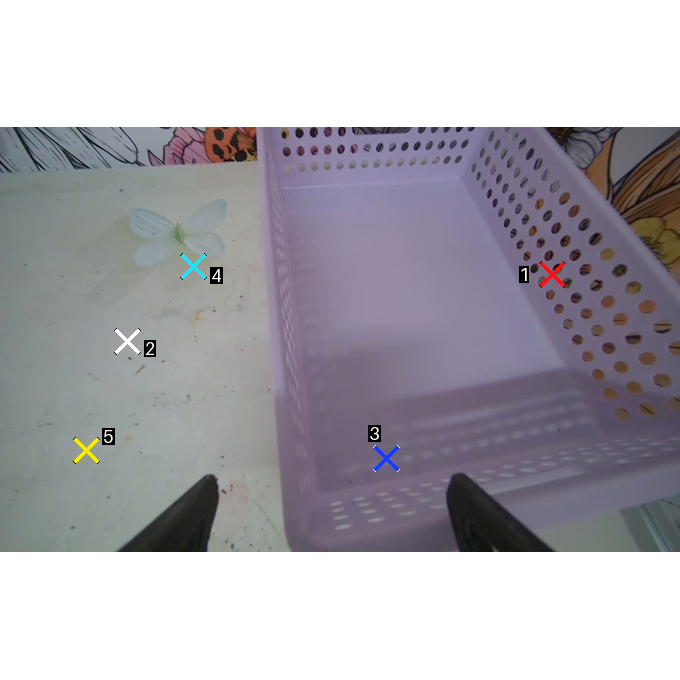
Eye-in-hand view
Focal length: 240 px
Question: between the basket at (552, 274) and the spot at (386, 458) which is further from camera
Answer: the basket at (552, 274)

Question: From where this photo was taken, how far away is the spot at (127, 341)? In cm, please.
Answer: 20.5 cm

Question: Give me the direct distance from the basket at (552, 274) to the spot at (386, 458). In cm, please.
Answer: 21.6 cm

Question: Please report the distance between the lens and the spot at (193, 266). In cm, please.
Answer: 23.8 cm

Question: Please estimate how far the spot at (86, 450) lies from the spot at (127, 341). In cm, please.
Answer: 8.2 cm

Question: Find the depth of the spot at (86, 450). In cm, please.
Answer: 17.2 cm

